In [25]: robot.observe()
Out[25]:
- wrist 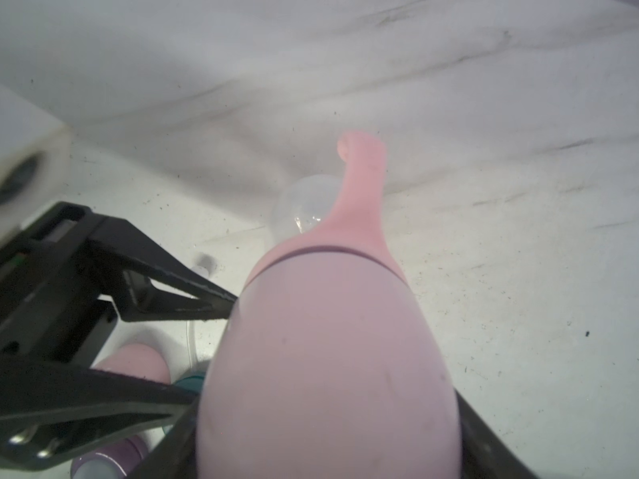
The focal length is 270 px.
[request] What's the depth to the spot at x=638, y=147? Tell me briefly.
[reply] Maybe 222 millimetres.
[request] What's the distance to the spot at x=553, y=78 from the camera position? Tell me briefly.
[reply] About 225 millimetres.
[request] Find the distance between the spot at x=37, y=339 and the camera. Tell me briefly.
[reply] About 116 millimetres.
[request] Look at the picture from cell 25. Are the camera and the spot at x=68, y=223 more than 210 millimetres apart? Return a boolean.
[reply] False
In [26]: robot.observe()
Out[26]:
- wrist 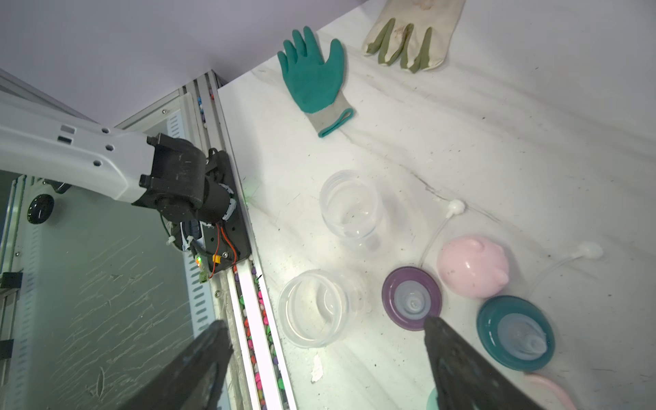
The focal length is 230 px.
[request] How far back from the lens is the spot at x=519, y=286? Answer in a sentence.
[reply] I'd estimate 266 millimetres.
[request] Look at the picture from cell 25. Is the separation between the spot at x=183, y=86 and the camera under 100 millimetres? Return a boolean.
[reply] False
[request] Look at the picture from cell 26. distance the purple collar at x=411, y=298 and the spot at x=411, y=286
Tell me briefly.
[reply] Looks like 12 millimetres.
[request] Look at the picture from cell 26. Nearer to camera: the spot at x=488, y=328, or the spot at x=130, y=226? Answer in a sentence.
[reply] The spot at x=488, y=328 is nearer.
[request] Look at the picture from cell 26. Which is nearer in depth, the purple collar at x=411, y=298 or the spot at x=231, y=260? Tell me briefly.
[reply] Going with the purple collar at x=411, y=298.
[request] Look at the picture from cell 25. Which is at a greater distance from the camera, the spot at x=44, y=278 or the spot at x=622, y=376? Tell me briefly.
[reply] The spot at x=622, y=376, I'd say.
